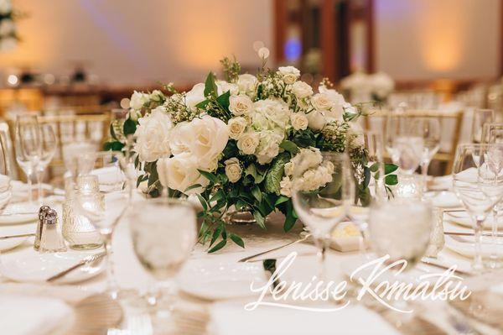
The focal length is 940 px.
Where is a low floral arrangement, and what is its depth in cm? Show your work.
Position in the image: (241, 143)
Edges: (106, 148), (360, 138)
Size in the image = sqrt((360 - 106)^2 + (148 - 138)^2) = 254 px
True size: about 43.9 cm
Depth = focal length * true size / size in the image = 940 * 43.9 / 254 = 162.5 cm
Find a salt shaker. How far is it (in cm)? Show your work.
Position in the image: (51, 234)
Edges: (50, 209), (52, 252)
Size in the image = sqrt((52 - 50)^2 + (252 - 209)^2) = 43 px
True size: about 7.3 cm
Depth = focal length * true size / size in the image = 940 * 7.3 / 43 = 159.6 cm
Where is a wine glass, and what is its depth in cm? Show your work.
Position in the image: (104, 201)
Edges: (101, 153), (112, 297)
Size in the image = sqrt((112 - 101)^2 + (297 - 153)^2) = 144 px
True size: about 21.7 cm
Depth = focal length * true size / size in the image = 940 * 21.7 / 144 = 141.7 cm
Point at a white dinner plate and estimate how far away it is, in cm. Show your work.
Position in the image: (220, 279)
Edges: (177, 280), (267, 278)
Size in the image = sqrt((267 - 177)^2 + (280 - 278)^2) = 90 px
True size: about 13.5 cm
Depth = focal length * true size / size in the image = 940 * 13.5 / 90 = 141.0 cm
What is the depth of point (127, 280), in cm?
144.1
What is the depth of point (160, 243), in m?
1.231
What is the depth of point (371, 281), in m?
1.392
